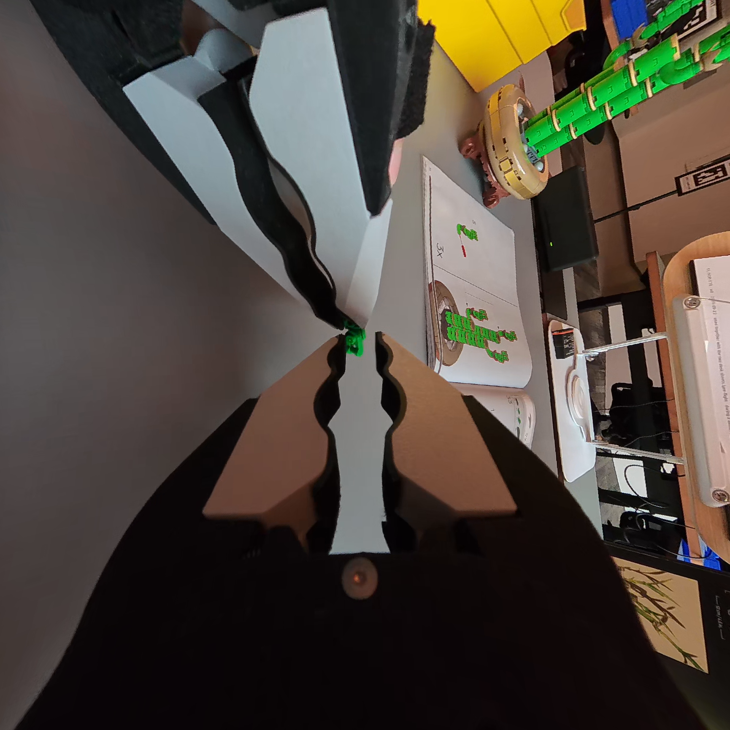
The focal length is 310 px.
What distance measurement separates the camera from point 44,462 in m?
0.101

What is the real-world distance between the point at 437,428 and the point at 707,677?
14.68 inches

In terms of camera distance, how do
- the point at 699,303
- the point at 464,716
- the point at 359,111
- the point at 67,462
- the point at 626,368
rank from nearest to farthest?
the point at 464,716
the point at 359,111
the point at 67,462
the point at 699,303
the point at 626,368

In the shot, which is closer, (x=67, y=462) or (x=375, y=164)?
(x=375, y=164)

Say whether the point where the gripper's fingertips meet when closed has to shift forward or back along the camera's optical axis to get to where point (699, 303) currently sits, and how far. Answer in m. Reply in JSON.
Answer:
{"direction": "forward", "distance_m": 0.160}

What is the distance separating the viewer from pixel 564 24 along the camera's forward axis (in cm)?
27.9

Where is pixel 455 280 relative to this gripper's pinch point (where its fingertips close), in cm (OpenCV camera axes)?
(8.4, -6.4, 12.7)

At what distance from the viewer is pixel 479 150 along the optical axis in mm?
304

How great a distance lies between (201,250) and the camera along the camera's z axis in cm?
14.0

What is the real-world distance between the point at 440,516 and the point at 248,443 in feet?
0.164

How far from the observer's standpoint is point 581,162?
3897 mm

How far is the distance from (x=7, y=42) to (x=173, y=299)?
96 mm

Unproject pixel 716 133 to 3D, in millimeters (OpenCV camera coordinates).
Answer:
(5599, -3695, 4884)

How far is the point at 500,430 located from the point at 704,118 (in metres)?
8.380

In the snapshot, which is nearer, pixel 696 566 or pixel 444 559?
pixel 444 559

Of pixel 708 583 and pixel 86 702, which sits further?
pixel 708 583

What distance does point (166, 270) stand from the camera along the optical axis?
5.11 inches

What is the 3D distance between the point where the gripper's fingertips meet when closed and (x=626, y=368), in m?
4.563

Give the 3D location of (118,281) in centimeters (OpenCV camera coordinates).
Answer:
(-9.6, -3.2, 11.9)

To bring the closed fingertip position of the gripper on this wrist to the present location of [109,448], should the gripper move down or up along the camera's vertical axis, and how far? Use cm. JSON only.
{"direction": "down", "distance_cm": 4.4}

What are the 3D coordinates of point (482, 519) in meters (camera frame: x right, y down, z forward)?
(0.024, 0.032, 0.063)

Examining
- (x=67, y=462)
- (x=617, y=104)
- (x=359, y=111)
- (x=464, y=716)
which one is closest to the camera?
(x=464, y=716)

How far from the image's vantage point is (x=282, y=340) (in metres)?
0.162

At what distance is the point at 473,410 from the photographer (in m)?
0.091

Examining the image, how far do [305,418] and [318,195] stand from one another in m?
0.063

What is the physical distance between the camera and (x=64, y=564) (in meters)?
0.101

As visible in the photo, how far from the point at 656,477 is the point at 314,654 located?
175.8 cm
